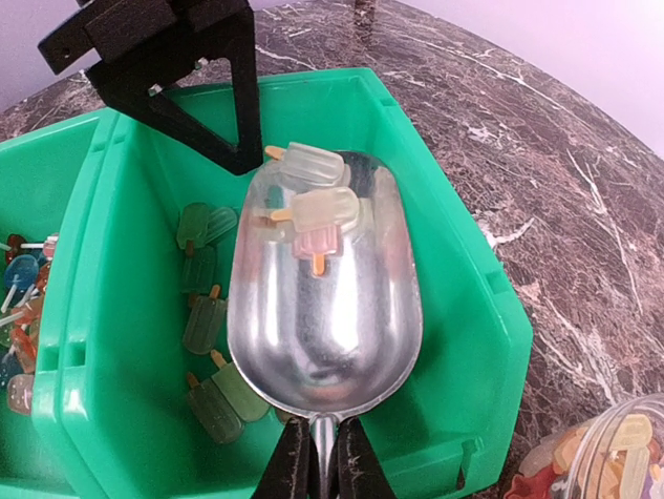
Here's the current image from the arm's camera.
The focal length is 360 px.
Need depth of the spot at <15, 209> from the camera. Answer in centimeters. 15.2 cm
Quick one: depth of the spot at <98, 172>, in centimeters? 11.0 cm
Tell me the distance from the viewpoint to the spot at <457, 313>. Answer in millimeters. 104 mm
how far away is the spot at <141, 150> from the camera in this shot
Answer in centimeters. 13.0 cm
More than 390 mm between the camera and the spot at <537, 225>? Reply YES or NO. NO
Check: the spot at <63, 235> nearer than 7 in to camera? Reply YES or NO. YES
